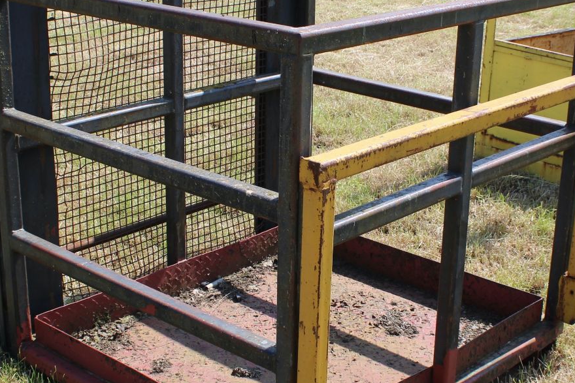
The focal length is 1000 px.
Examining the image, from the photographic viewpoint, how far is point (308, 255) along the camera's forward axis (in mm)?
2166

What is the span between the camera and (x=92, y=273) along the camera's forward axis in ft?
8.81

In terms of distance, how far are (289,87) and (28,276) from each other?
152 cm

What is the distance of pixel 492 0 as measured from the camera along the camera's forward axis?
2509 mm

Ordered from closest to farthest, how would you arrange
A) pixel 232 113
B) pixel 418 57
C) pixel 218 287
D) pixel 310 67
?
pixel 310 67 < pixel 218 287 < pixel 232 113 < pixel 418 57

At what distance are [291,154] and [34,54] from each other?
118 centimetres

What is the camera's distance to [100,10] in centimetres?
251

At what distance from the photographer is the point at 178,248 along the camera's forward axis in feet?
12.1

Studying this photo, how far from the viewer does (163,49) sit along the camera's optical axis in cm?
333

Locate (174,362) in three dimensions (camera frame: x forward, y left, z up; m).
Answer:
(3.18, 0.36, -0.54)

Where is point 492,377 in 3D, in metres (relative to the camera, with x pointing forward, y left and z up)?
(3.03, -0.62, -0.56)

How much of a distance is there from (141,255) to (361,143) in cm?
192

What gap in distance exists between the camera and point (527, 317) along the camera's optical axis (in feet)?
10.6

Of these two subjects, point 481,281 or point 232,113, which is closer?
point 481,281

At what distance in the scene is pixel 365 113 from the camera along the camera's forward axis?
5.89 meters

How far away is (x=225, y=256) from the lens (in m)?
3.74

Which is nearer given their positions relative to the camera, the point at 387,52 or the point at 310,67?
the point at 310,67

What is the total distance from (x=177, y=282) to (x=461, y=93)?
4.60ft

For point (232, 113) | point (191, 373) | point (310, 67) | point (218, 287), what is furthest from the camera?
point (232, 113)

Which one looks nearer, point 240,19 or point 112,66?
point 240,19

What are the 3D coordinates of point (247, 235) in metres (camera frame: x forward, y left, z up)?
(4.26, 0.17, -0.19)

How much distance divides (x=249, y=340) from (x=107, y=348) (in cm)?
103

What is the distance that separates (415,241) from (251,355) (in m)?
1.95
